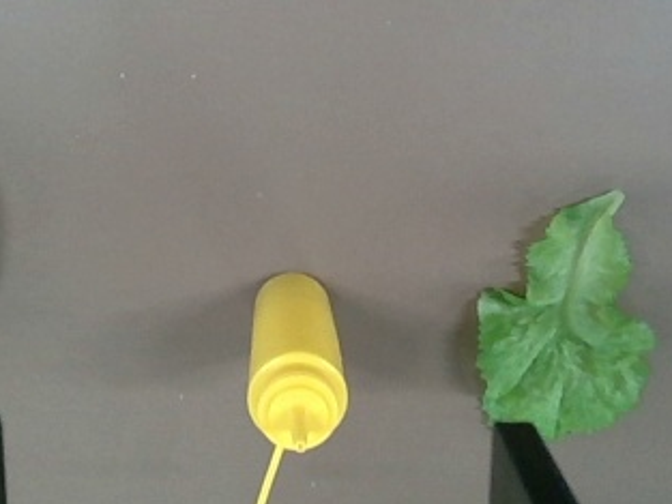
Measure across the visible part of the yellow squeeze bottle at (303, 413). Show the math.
Real span ≈ 4.6 cm
Edges: (248, 411), (345, 415)
Span in pixels = √((345 - 248)² + (415 - 411)²) = 97 px
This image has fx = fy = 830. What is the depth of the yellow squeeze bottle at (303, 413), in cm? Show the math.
Distance = focal length × real span / span in pixels = 830 × 4.6 / 97 = 39.4 cm
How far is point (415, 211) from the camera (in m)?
0.527
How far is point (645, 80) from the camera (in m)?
0.519
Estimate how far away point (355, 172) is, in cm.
52.1
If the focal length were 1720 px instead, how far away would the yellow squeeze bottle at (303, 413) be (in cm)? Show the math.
Distance = focal length × real span / span in pixels = 1720 × 4.6 / 97 = 81.6 cm
